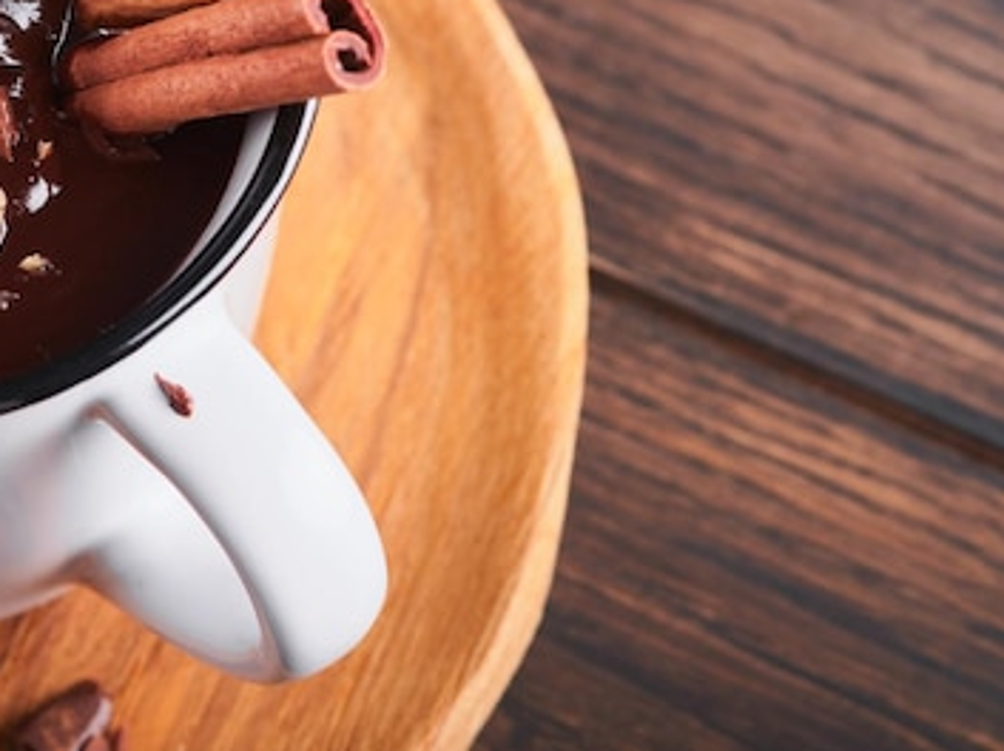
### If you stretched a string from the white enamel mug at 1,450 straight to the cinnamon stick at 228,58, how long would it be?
4 cm

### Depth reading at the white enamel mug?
32 cm

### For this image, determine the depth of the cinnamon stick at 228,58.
32 cm

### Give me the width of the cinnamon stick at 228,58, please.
1 cm

